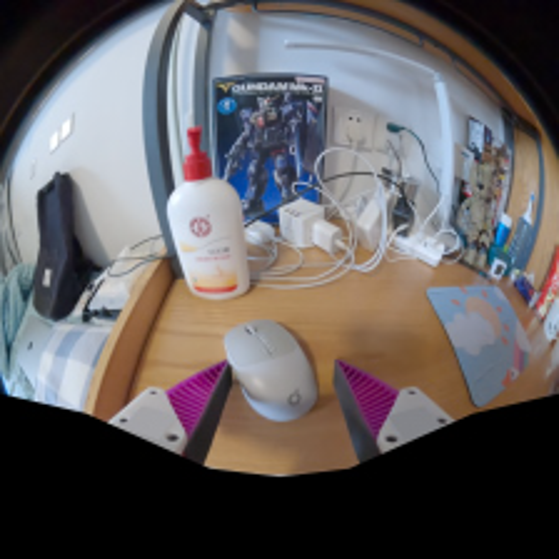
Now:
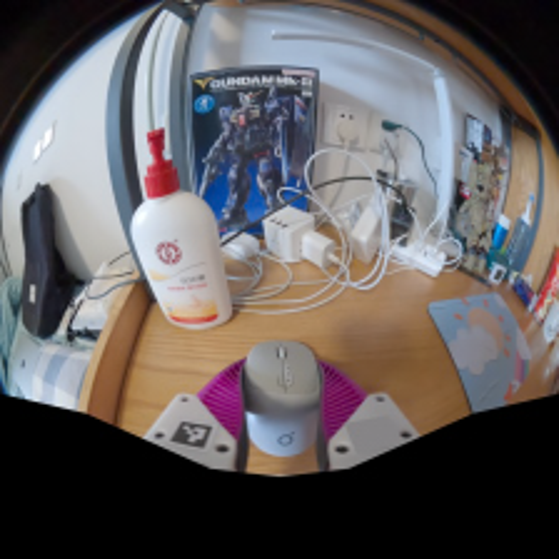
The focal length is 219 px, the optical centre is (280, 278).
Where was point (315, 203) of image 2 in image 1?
[325, 196]
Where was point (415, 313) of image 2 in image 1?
[414, 295]
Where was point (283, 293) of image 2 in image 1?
[295, 272]
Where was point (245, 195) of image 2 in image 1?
[263, 188]
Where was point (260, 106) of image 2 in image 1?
[277, 109]
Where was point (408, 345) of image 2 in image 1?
[405, 321]
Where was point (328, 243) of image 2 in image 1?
[335, 230]
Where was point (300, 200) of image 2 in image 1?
[311, 193]
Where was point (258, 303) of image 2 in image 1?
[273, 278]
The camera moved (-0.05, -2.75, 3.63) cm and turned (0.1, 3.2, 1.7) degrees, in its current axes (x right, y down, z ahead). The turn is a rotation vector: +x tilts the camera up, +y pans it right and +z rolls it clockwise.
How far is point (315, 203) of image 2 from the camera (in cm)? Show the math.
Same point in image 1: (325, 196)
Lens distortion: too large to triangulate
Depth by eye ≈ 41.7 cm
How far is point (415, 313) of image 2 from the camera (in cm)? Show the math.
Same point in image 1: (414, 295)
Lens distortion: too large to triangulate
Depth by eye ≈ 25.1 cm
